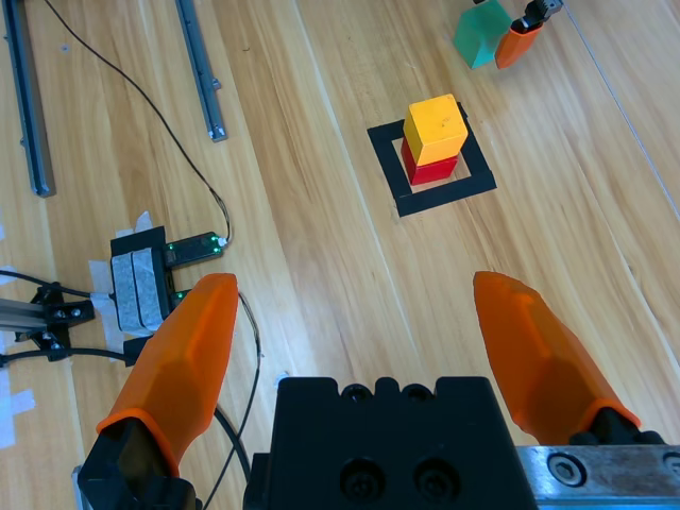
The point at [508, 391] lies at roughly 5 inches from the camera.
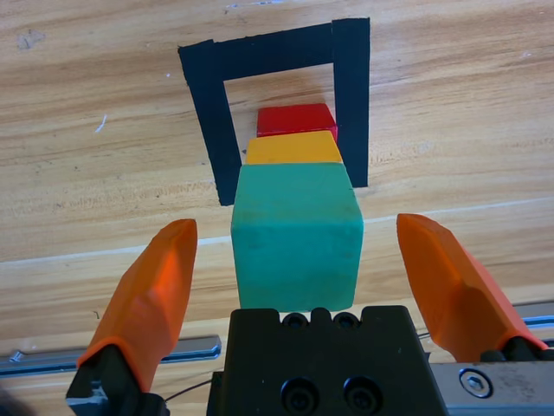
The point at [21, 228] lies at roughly 10 inches from the camera.
